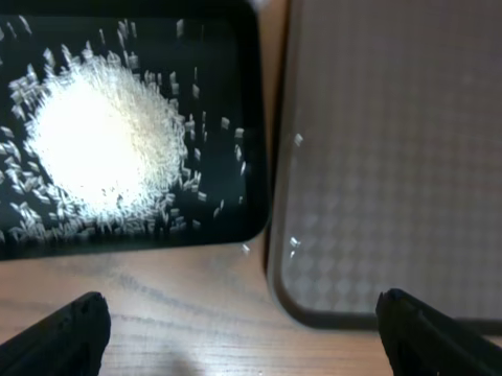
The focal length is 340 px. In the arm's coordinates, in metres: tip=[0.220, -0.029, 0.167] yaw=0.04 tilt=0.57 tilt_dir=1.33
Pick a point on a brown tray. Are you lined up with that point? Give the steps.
Brown tray: pixel (425, 208)
Where the gripper would land: (200, 250)
Error right in the image ≈ 0.197 m
Error up in the image ≈ 0.035 m
Image right, in the arm's axes = (cos(yaw), sin(yaw)) = (cos(0.04), sin(0.04)) = (0.999, 0.040)
Image up, in the arm's axes = (-sin(yaw), cos(yaw)) = (-0.040, 0.999)
Move = error right × image right + error up × image up = 0.197 × (0.999, 0.040) + 0.035 × (-0.040, 0.999) = (0.195, 0.043) m
New position = tip + move = (0.220, -0.029) + (0.195, 0.043) = (0.415, 0.014) m
Length of the move = √(0.195² + 0.043²) = 0.200 m
Lined up (within 0.02 m)? 0.200 ≥ 0.02, so no
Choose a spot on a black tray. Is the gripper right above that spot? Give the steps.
Black tray: pixel (221, 21)
Where the gripper would land: (200, 250)
Error right in the image ≈ 0.011 m
Error up in the image ≈ 0.184 m
Image right, in the arm's axes = (cos(yaw), sin(yaw)) = (cos(0.04), sin(0.04)) = (0.999, 0.040)
Image up, in the arm's axes = (-sin(yaw), cos(yaw)) = (-0.040, 0.999)
Move = error right × image right + error up × image up = 0.011 × (0.999, 0.040) + 0.184 × (-0.040, 0.999) = (0.004, 0.184) m
New position = tip + move = (0.220, -0.029) + (0.004, 0.184) = (0.224, 0.155) m
Length of the move = √(0.004² + 0.184²) = 0.184 m
Lined up (within 0.02 m)? 0.184 ≥ 0.02, so no
